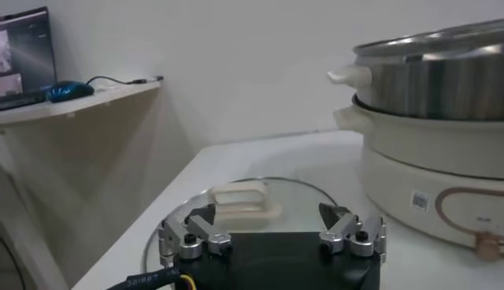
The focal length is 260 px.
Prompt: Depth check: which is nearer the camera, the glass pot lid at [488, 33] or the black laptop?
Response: the glass pot lid

